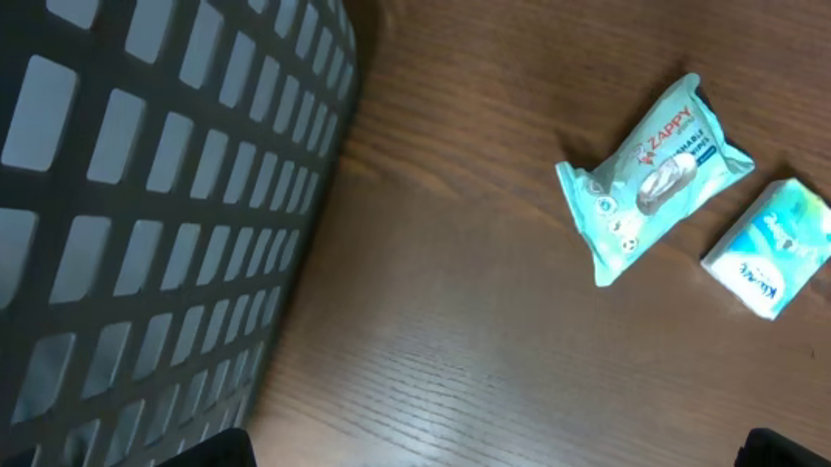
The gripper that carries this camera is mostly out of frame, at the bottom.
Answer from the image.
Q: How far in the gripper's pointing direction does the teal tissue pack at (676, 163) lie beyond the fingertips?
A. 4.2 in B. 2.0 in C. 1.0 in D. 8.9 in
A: D
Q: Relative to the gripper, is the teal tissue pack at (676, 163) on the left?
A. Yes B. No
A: B
